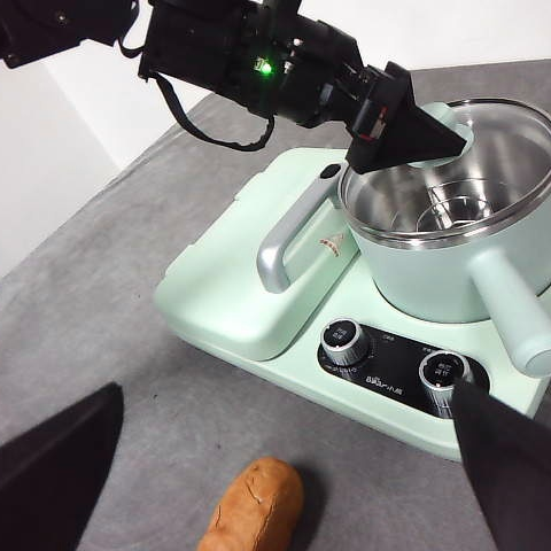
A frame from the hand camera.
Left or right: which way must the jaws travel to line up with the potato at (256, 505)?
Left.

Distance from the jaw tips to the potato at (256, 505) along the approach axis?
0.172 m.

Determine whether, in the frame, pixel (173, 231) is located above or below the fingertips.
Above.

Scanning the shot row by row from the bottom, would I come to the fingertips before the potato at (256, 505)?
No.

